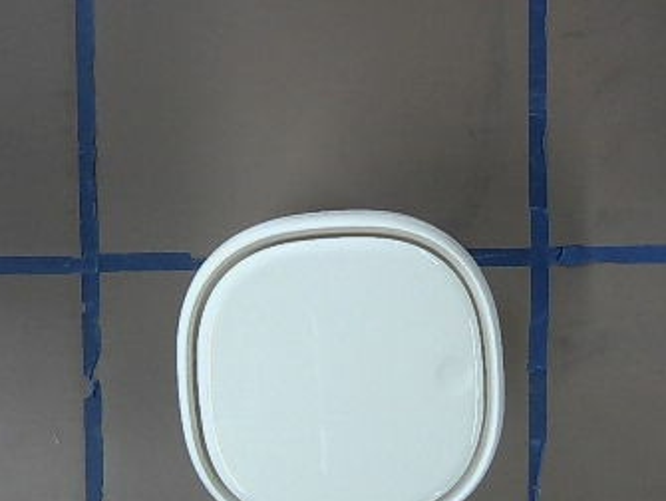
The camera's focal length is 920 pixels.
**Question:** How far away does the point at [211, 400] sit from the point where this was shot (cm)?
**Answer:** 38 cm

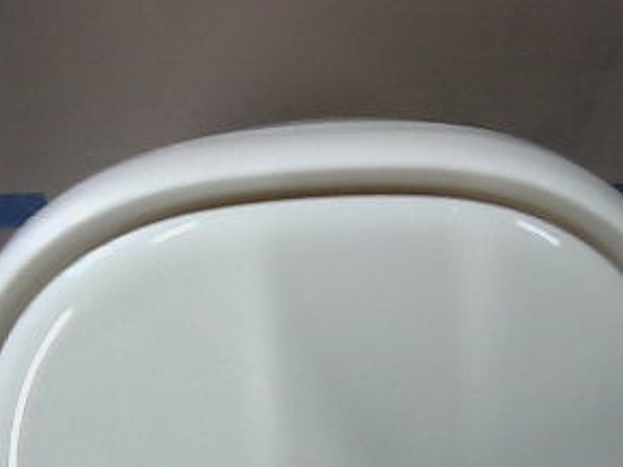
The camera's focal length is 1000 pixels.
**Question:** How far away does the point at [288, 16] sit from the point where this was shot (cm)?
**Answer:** 30 cm

